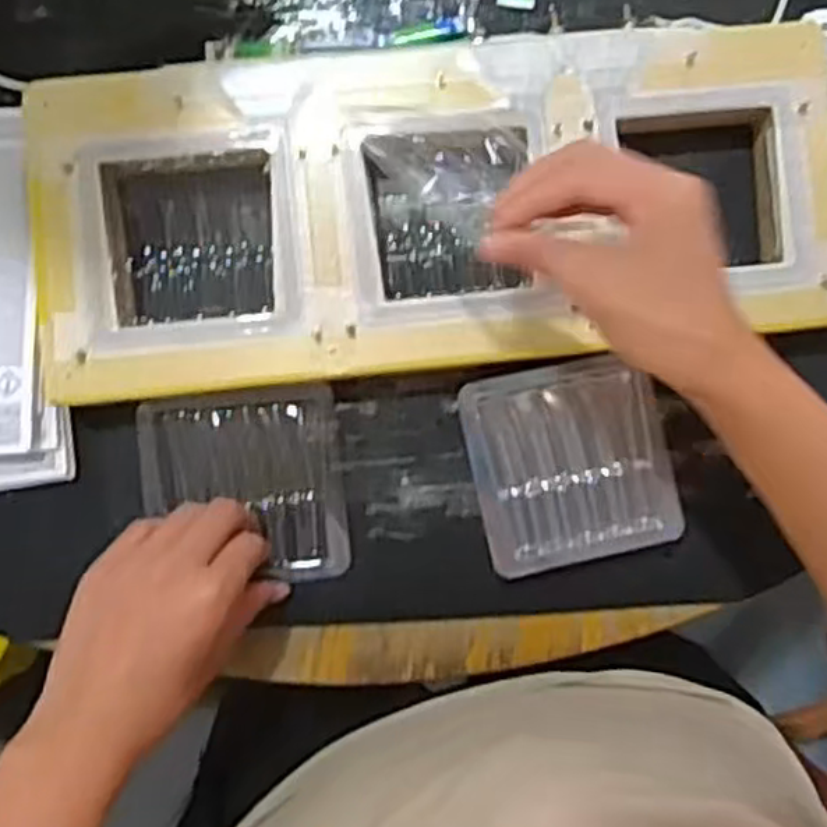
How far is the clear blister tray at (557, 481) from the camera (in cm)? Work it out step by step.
Opposite edges: (548, 366), (592, 561)
Real size ≈ 11.0 cm
Apparent size = √((592 - 548)² + (561 - 366)²) = 200 px
Focal length ≈ 950 px
Distance from the camera = focal length · real size / apparent size = 950 · 11.0 / 200 = 52.2 cm
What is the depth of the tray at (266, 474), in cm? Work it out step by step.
Opposite edges: (141, 483), (344, 483)
Real size ≈ 10.8 cm
Apparent size = 344 - 141 = 203 px
Distance from the camera = focal length · real size / apparent size = 950 · 10.8 / 203 = 50.5 cm
